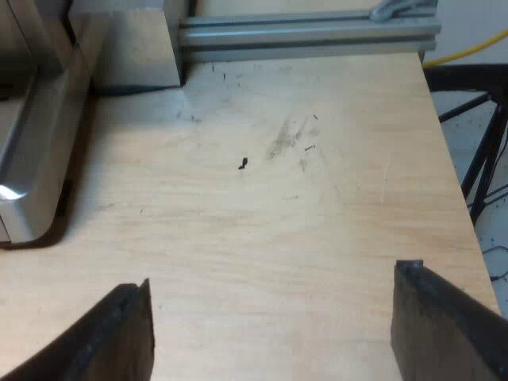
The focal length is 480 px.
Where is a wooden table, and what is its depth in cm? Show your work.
Location: (262, 214)
Edge pixels: (70, 217), (469, 217)
Span in pixels = 469 − 70 = 399 px
Physical span ≈ 29.0 cm
Depth = focal length × physical span / span in pixels = 480 × 29.0 / 399 = 34.9 cm
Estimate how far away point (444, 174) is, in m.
0.373
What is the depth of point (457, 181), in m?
0.368
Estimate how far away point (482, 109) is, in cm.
154.6
